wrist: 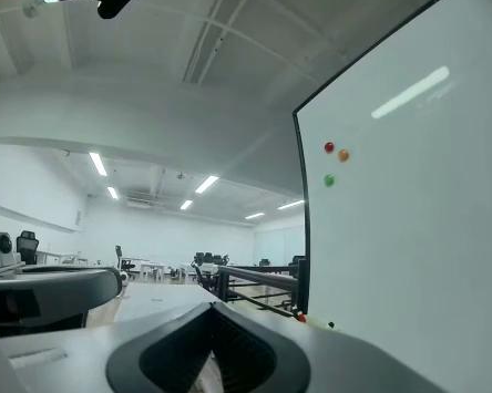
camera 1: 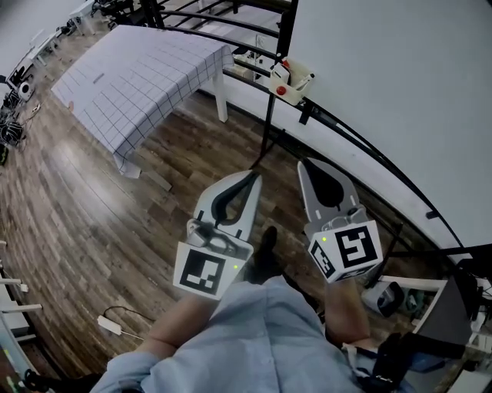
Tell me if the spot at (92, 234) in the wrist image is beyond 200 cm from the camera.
Yes.
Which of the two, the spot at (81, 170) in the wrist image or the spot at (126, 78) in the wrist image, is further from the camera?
The spot at (81, 170) in the wrist image.
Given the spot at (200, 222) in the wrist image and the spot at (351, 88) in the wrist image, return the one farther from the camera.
The spot at (200, 222) in the wrist image.
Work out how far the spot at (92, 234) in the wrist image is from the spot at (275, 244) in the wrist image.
641 cm.
